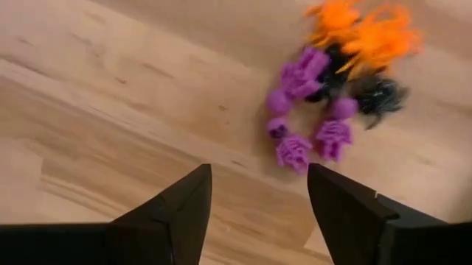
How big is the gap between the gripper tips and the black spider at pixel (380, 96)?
7.3 centimeters
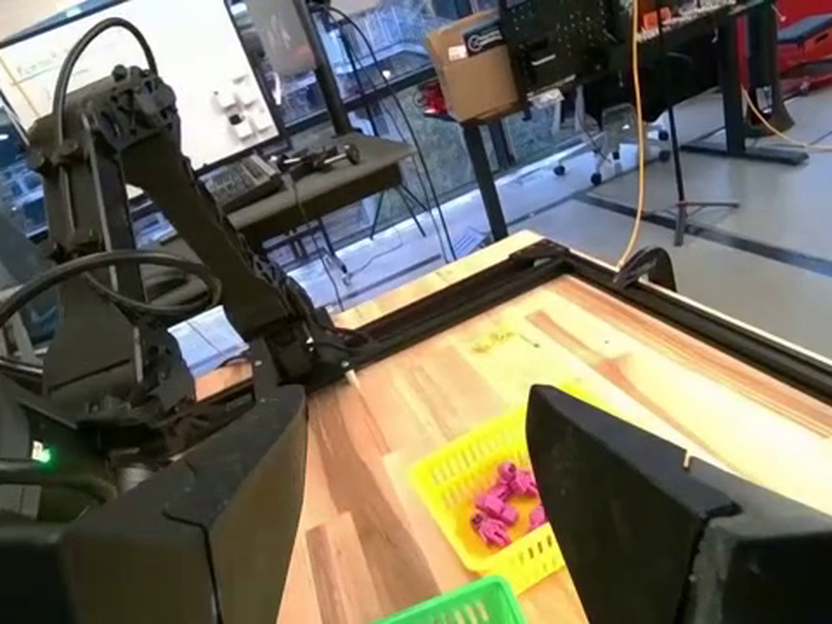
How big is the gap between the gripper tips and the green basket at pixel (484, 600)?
26.8 centimeters
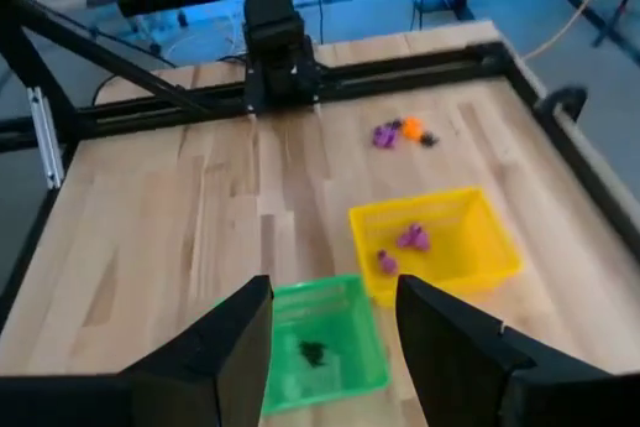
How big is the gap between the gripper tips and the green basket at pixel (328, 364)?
31.6 centimeters
